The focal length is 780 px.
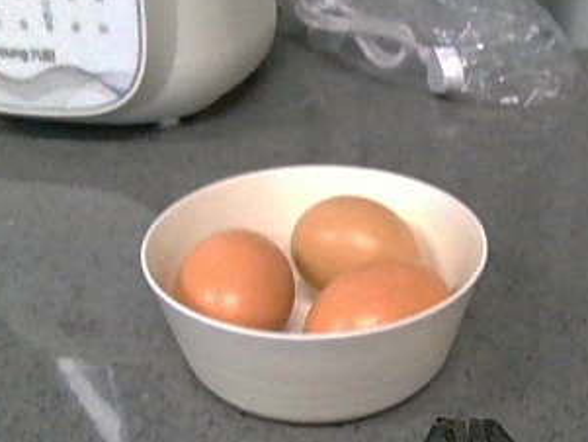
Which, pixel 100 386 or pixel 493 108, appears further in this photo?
pixel 493 108

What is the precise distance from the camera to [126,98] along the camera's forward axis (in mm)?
457

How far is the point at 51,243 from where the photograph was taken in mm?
384

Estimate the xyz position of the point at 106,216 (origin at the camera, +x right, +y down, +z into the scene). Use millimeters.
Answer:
(-93, -2, 407)

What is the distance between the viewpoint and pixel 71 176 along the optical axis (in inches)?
17.74

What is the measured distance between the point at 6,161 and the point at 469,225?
0.301 metres

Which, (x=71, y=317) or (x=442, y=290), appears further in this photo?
(x=71, y=317)

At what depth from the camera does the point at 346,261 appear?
0.288 m

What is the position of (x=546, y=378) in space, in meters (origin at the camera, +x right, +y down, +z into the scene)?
(0.092, 0.058, 0.274)

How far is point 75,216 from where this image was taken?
0.409 metres

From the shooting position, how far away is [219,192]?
1.027 ft

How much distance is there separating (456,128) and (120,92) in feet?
0.688

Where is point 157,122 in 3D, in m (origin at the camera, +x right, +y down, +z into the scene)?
(-0.086, -0.063, 0.518)

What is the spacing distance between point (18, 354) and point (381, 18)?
1.332 ft

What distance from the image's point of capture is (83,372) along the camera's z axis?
0.293 m

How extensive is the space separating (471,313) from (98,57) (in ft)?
0.848

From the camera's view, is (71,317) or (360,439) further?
(71,317)

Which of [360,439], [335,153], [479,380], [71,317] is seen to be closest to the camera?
[360,439]

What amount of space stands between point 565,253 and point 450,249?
0.297 ft

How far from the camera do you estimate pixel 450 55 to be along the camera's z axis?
54.3 centimetres

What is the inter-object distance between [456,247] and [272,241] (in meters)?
0.070

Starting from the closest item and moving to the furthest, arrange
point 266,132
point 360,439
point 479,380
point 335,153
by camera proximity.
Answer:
point 360,439 < point 479,380 < point 335,153 < point 266,132

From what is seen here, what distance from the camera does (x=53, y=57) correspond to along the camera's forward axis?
0.454 meters
